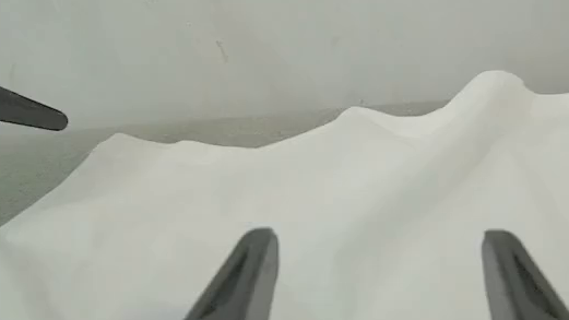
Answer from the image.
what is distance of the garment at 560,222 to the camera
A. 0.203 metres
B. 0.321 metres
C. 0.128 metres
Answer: A
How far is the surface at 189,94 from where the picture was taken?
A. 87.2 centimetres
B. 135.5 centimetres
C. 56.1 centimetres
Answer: C
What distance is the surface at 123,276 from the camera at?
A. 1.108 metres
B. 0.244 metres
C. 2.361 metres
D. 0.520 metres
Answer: B
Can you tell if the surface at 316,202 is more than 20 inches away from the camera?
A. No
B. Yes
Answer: A
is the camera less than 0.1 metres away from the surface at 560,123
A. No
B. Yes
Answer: A
